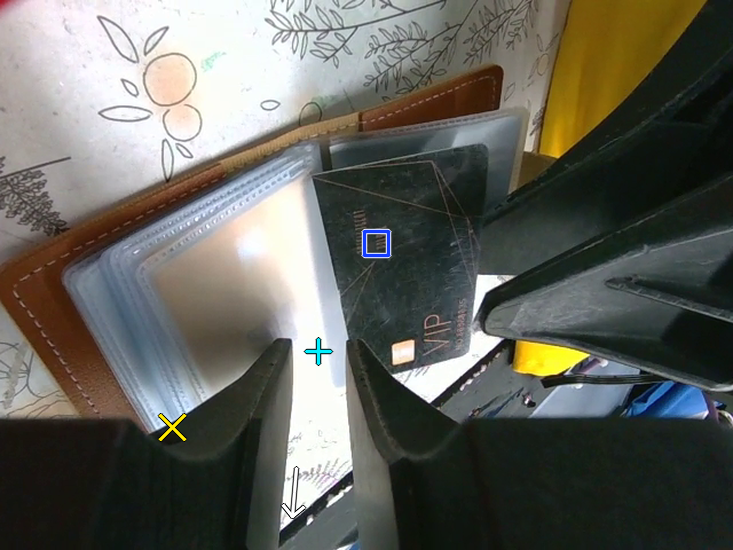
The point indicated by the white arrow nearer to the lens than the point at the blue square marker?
No.
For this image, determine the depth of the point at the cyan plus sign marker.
Estimated at 16.7 cm.
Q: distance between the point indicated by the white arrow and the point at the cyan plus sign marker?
Around 10.2 cm.
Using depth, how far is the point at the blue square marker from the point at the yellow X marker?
It comes to 8.8 cm.
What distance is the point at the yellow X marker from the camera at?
The point at the yellow X marker sits about 7.6 cm away.
